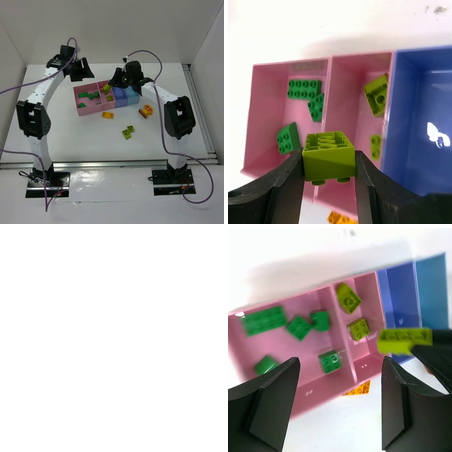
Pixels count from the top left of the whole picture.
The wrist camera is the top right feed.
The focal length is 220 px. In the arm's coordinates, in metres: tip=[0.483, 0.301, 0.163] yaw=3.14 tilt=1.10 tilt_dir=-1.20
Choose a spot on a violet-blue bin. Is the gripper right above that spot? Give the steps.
Violet-blue bin: pixel (434, 95)
Spot straight below the gripper: (329, 155)
Gap right in the picture ≈ 0.040 m
Gap up in the picture ≈ 0.065 m
Picture right, in the arm's axes = (cos(yaw), sin(yaw)) = (cos(3.14), sin(3.14)) = (-1.000, 0.002)
Picture up, in the arm's axes = (-sin(yaw), cos(yaw)) = (-0.002, -1.000)
Move = gap right × picture right + gap up × picture up = 0.040 × (-1.000, 0.002) + 0.065 × (-0.002, -1.000) = (-0.040, -0.065) m
New position = tip + move = (0.483, 0.301) + (-0.040, -0.065) = (0.443, 0.236) m
Length of the move = √((-0.040)² + (-0.065)²) = 0.076 m
Lined up (within 0.02 m)? 0.076 ≥ 0.02, so no
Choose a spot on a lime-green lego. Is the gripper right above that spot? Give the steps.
Lime-green lego: pixel (329, 157)
Spot straight below the gripper: (329, 155)
Gap right in the picture ≈ 0.011 m
Gap up in the picture ≈ -0.001 m
Picture right, in the arm's axes = (cos(yaw), sin(yaw)) = (cos(3.14), sin(3.14)) = (-1.000, 0.002)
Picture up, in the arm's axes = (-sin(yaw), cos(yaw)) = (-0.002, -1.000)
Move = gap right × picture right + gap up × picture up = 0.011 × (-1.000, 0.002) + (-0.001) × (-0.002, -1.000) = (-0.011, 0.001) m
New position = tip + move = (0.483, 0.301) + (-0.011, 0.001) = (0.472, 0.302) m
Length of the move = √((-0.011)² + 0.001²) = 0.011 m
Lined up (within 0.02 m)? 0.011 < 0.02, so yes
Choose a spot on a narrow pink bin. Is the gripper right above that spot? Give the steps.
Narrow pink bin: pixel (347, 90)
Spot straight below the gripper: (329, 155)
Gap right in the picture ≈ -0.053 m, after correcting for the viewing angle (in raw pixels, the point is right of the landing spot)
Gap up in the picture ≈ 0.078 m
Picture right, in the arm's axes = (cos(yaw), sin(yaw)) = (cos(3.14), sin(3.14)) = (-1.000, 0.002)
Picture up, in the arm's axes = (-sin(yaw), cos(yaw)) = (-0.002, -1.000)
Move = gap right × picture right + gap up × picture up = -0.053 × (-1.000, 0.002) + 0.078 × (-0.002, -1.000) = (0.053, -0.078) m
New position = tip + move = (0.483, 0.301) + (0.053, -0.078) = (0.536, 0.223) m
Length of the move = √(0.053² + (-0.078)²) = 0.094 m
Lined up (within 0.02 m)? 0.094 ≥ 0.02, so no
